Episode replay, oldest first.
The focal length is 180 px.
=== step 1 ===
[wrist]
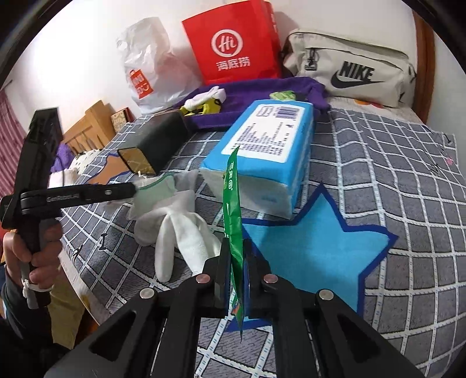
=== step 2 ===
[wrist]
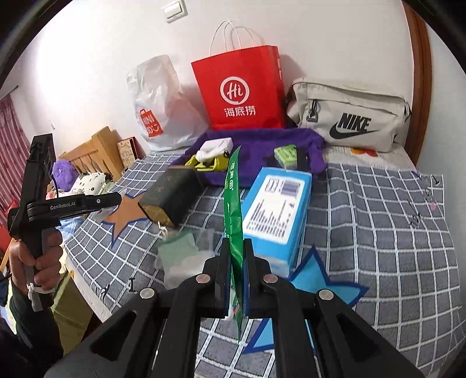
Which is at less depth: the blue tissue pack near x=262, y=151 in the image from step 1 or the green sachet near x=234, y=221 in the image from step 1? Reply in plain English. Between the blue tissue pack near x=262, y=151 in the image from step 1 and the green sachet near x=234, y=221 in the image from step 1, the one closer to the camera is the green sachet.
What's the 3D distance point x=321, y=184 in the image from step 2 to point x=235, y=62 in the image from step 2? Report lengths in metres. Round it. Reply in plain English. Between point x=321, y=184 in the image from step 2 and point x=235, y=62 in the image from step 2, the distance is 0.37 m.
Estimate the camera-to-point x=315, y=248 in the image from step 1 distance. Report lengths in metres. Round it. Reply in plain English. Point x=315, y=248 in the image from step 1 lies at roughly 0.14 m from the camera.
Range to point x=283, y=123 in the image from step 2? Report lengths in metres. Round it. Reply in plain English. Point x=283, y=123 in the image from step 2 has a depth from the camera of 0.47 m.
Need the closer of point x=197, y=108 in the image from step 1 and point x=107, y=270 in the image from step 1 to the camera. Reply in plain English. The nearer to the camera, of point x=197, y=108 in the image from step 1 and point x=107, y=270 in the image from step 1, is point x=107, y=270 in the image from step 1.
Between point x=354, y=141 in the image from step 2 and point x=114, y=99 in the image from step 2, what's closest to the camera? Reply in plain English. Of point x=354, y=141 in the image from step 2 and point x=114, y=99 in the image from step 2, the one in front from the camera's view is point x=354, y=141 in the image from step 2.
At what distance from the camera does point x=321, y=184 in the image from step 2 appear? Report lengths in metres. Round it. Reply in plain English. The distance from the camera to point x=321, y=184 in the image from step 2 is 0.33 m.
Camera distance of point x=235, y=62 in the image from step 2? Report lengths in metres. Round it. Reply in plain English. The camera sees point x=235, y=62 in the image from step 2 at a depth of 0.37 m.
